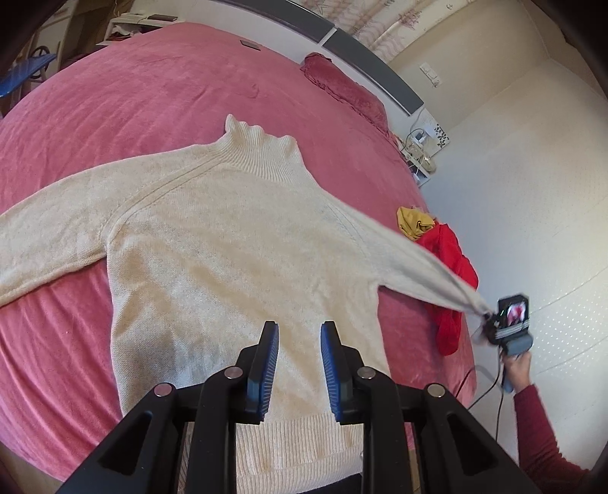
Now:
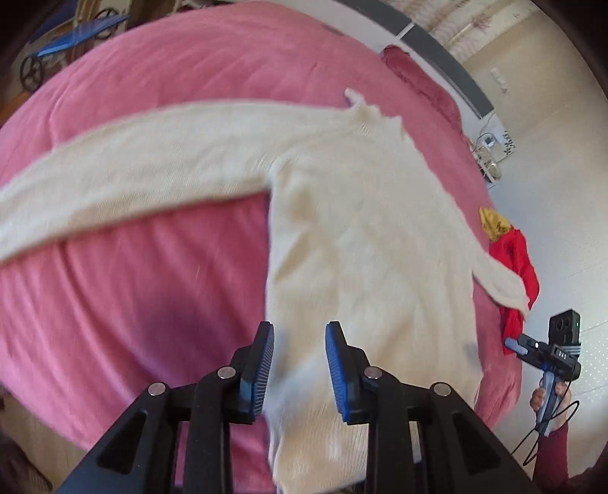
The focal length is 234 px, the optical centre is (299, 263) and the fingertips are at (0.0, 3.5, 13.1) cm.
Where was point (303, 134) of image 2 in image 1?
[150, 187]
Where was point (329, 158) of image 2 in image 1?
[172, 205]
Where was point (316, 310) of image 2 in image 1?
[154, 357]
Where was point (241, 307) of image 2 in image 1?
[98, 358]
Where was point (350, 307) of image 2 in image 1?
[187, 352]
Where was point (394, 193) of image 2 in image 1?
[255, 224]
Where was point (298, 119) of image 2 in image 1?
[148, 170]
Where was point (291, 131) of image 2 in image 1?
[137, 187]
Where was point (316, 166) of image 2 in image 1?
[152, 219]
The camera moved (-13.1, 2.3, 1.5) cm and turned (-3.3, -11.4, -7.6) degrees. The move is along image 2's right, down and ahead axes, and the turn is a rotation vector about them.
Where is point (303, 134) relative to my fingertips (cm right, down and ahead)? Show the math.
In image 1: (150, 187)
Lens distortion: too large to triangulate
Estimated depth: about 26.0 cm
Right of the camera: about 0.5 cm
Down from the camera: about -16.1 cm
Offset = (right, down, depth) - fingertips = (0.5, -16.1, 26.0) - (0.0, 3.5, 13.1) = (0.5, -19.6, 12.9) cm
Would the fingertips close on that exact spot? no
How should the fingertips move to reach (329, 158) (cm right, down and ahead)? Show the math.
In image 1: (172, 205)
Lens distortion: too large to triangulate
Estimated depth: about 26.7 cm
Right of the camera: about 3.7 cm
Down from the camera: about -13.0 cm
Offset = (right, down, depth) - fingertips = (3.7, -13.0, 26.7) - (0.0, 3.5, 13.1) = (3.7, -16.5, 13.6) cm
Would the fingertips close on that exact spot? no
